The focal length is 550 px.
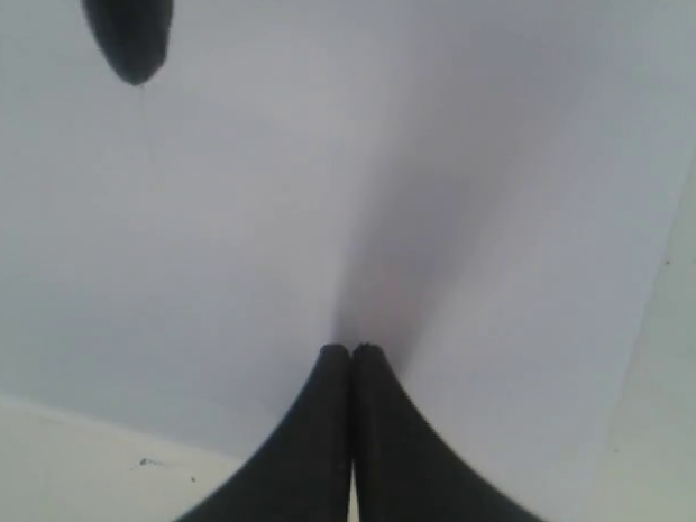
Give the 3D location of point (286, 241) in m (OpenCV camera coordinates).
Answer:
(-0.014, -0.004, 0.128)

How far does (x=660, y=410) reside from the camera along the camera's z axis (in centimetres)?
13.2

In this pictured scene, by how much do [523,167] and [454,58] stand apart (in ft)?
0.098

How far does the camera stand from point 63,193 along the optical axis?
0.126m

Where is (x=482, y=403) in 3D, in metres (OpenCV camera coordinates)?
(0.031, 0.033, 0.132)

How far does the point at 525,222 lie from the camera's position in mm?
129

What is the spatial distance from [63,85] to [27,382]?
6.8 centimetres

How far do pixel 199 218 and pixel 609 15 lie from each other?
10.5 cm

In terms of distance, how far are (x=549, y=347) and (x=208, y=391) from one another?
80 mm

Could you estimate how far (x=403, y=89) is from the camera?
12.7 cm

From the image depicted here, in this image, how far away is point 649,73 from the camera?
0.419ft

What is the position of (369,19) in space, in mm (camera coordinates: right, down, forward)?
(5, -55, 125)

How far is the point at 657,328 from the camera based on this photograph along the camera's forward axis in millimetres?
131

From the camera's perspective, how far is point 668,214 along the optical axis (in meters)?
0.130

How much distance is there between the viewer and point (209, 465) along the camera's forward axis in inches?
5.18

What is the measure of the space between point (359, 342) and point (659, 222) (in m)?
0.075

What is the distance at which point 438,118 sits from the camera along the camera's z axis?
0.127 metres
